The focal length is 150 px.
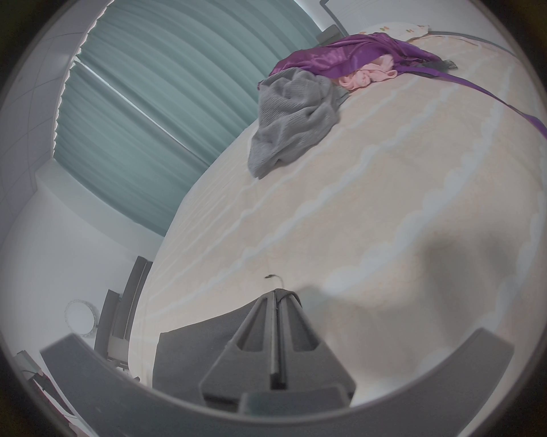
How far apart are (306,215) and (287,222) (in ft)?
0.08

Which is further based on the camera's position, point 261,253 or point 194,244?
point 194,244

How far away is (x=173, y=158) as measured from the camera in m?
1.34

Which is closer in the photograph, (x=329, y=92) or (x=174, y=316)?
(x=329, y=92)

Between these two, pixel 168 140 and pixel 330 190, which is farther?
pixel 168 140

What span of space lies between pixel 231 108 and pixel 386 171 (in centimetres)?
145.3

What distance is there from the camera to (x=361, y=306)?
0.07m

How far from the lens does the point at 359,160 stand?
0.13 metres

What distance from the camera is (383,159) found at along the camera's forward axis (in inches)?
4.33

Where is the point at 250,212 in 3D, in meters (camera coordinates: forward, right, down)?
(0.221, -0.034, -0.010)

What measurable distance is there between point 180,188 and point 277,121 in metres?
1.83

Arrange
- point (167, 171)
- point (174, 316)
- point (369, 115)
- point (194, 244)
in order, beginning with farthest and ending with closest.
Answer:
point (167, 171) > point (194, 244) > point (174, 316) > point (369, 115)

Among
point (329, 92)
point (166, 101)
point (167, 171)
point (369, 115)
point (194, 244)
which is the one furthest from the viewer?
point (167, 171)

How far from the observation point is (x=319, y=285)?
99mm

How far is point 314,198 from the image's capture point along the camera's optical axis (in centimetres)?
14.6

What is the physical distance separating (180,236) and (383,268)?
23.79 inches

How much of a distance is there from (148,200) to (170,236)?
148.5cm

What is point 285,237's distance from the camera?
0.15m

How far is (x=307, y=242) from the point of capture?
0.412 feet

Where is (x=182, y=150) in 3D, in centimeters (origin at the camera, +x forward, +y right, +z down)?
(128.9, -94.0, -70.8)

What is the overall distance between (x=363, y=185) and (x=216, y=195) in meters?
0.41

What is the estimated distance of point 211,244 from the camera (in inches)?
10.37

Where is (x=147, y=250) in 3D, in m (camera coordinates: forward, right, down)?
(1.819, -1.933, 0.484)
